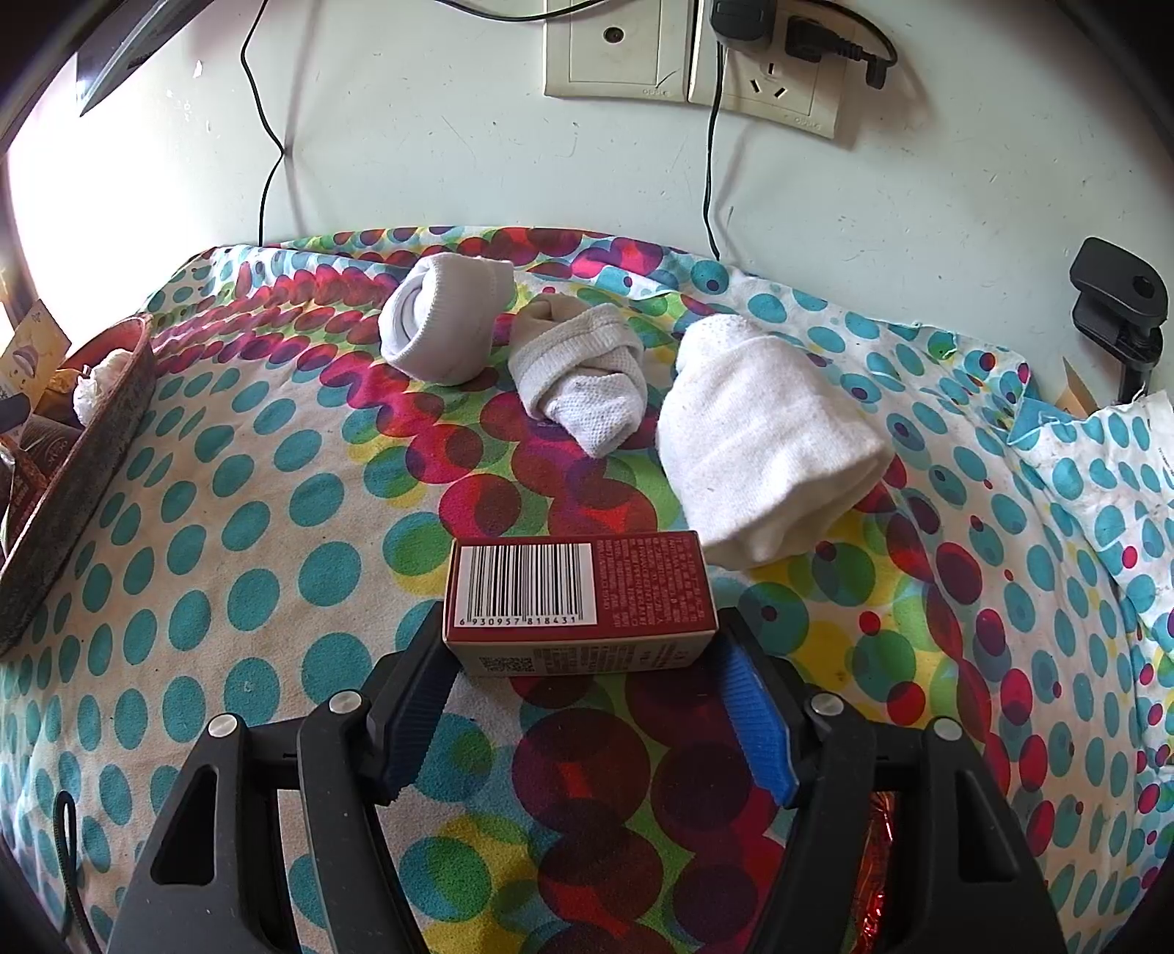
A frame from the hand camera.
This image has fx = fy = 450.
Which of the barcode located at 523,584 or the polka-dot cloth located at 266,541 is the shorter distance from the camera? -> Going with the barcode.
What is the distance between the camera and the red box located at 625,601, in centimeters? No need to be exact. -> Estimated at 10 cm.
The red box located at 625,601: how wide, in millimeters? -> Probably around 34 mm.
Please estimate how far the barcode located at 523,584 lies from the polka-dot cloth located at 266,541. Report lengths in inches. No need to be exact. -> That's roughly 4 in.
